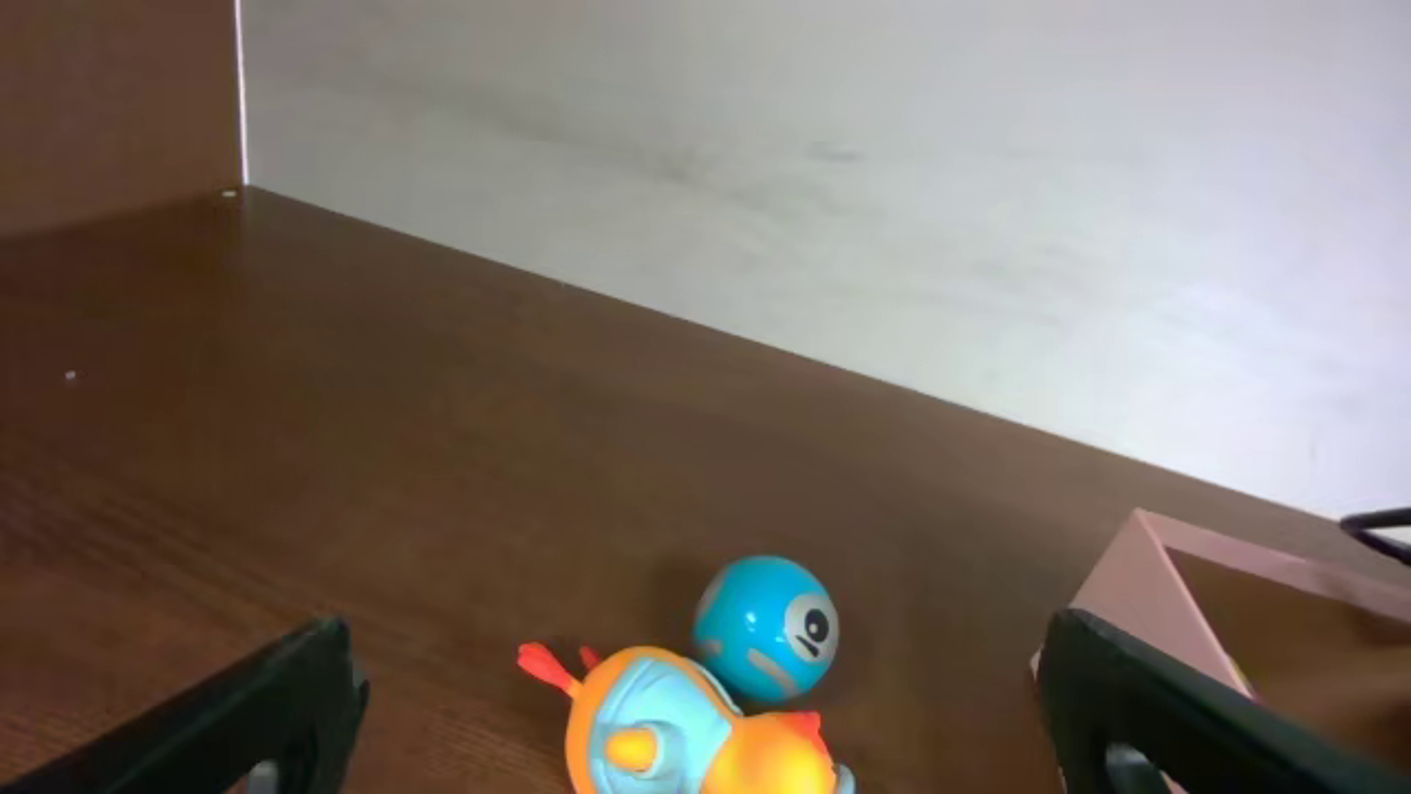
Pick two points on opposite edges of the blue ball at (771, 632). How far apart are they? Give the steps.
Physical size ≈ 5.5 cm
Endpoints: (712, 580), (821, 676)
Apparent size = √((821 - 712)² + (676 - 580)²) = 145 px
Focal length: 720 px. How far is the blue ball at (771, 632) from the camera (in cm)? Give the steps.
Depth = focal length × physical size / apparent size = 720 × 5.5 / 145 = 27.3 cm
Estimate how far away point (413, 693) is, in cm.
26.6
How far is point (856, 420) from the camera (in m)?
0.543
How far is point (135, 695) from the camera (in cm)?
24.2
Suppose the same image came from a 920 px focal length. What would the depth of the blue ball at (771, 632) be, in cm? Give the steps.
Depth = focal length × physical size / apparent size = 920 × 5.5 / 145 = 34.9 cm
